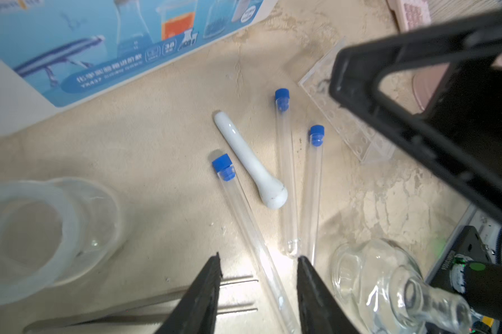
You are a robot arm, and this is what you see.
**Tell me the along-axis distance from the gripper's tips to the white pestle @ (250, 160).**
About 9.6cm.

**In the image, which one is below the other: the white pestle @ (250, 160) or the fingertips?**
The fingertips.

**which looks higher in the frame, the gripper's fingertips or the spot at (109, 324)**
The gripper's fingertips.

